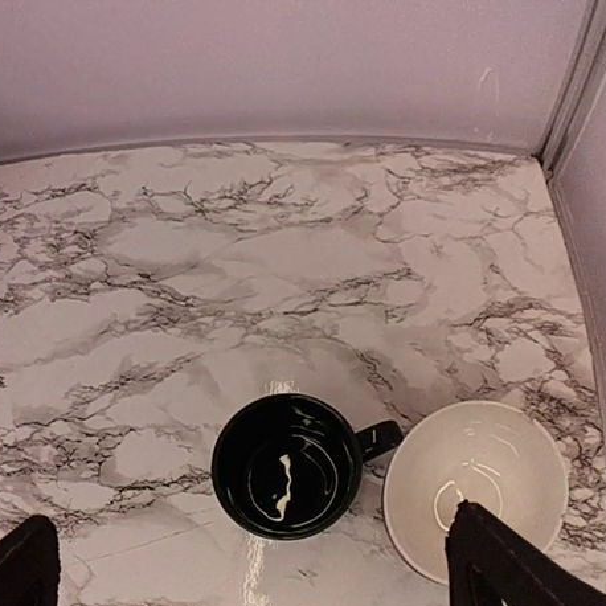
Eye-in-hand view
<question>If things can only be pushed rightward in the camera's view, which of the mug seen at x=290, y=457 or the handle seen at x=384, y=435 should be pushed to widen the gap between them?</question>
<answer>the handle</answer>
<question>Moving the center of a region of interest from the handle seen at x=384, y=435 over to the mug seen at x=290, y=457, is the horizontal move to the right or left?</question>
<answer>left</answer>
